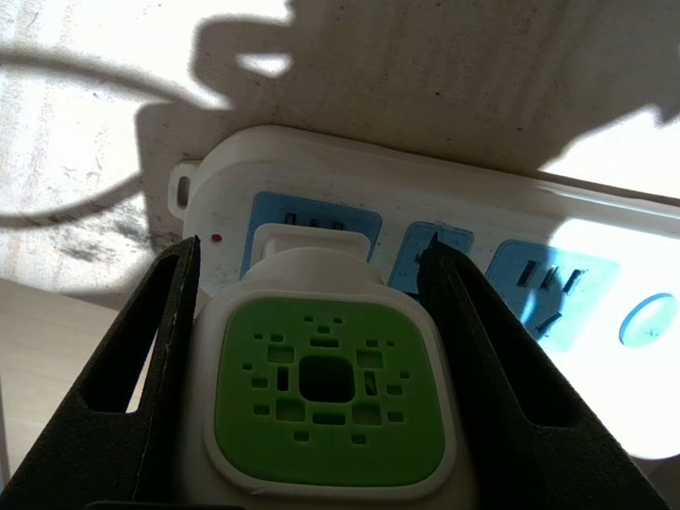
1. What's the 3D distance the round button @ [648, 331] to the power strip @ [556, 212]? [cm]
5.2 cm
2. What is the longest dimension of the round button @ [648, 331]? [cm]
2.0 cm
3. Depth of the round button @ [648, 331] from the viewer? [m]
0.159 m
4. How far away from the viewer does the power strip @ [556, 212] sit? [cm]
14.5 cm
